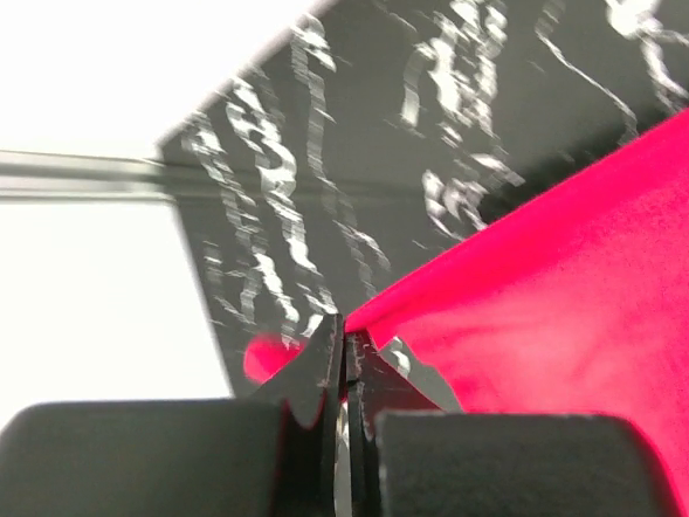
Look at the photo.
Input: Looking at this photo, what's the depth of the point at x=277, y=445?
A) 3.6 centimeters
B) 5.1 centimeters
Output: A)
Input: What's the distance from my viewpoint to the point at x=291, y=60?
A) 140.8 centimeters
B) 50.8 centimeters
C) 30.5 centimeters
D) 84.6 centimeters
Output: C)
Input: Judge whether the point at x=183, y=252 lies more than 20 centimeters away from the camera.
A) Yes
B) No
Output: A)
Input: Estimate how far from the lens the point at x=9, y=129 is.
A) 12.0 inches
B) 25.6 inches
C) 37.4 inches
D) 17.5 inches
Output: A)
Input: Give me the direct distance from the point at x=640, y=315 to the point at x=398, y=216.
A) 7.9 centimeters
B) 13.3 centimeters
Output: B)
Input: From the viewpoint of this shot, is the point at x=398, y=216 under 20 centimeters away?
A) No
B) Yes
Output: A)
